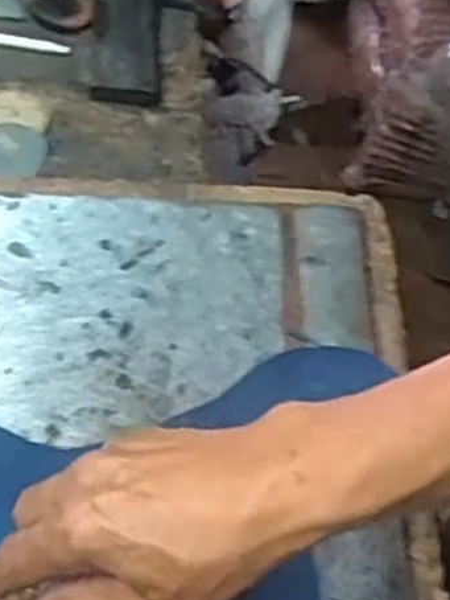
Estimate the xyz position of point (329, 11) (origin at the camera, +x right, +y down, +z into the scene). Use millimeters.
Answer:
(261, -722, 2198)

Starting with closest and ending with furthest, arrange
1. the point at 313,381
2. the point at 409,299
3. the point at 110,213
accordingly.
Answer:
1. the point at 313,381
2. the point at 110,213
3. the point at 409,299

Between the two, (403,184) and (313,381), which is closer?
(313,381)

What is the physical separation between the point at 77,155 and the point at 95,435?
232 mm

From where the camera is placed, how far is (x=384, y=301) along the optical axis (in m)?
0.56

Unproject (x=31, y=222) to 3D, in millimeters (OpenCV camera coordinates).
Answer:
(-123, -49, 550)

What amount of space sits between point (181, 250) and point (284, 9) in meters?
0.63

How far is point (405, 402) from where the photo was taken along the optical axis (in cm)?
35.7

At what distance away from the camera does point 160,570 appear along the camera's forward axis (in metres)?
0.34

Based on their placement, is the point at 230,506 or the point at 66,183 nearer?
the point at 230,506

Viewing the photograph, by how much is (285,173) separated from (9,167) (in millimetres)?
1316

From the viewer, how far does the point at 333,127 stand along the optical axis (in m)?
1.99

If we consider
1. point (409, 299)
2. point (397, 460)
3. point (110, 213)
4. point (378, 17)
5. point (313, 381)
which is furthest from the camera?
point (378, 17)

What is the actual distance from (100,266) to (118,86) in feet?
0.61

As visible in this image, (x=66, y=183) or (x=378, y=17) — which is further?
(x=378, y=17)

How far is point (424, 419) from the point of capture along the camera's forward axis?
1.140 feet

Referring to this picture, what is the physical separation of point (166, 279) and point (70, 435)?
0.12 meters

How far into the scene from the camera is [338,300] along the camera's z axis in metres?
0.55

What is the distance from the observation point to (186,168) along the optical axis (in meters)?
0.64

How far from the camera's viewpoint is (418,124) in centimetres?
173.2

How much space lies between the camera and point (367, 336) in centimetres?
53.8

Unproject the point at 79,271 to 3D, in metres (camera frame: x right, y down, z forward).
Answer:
(-0.089, -0.017, 0.536)

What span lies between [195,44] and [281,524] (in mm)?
500
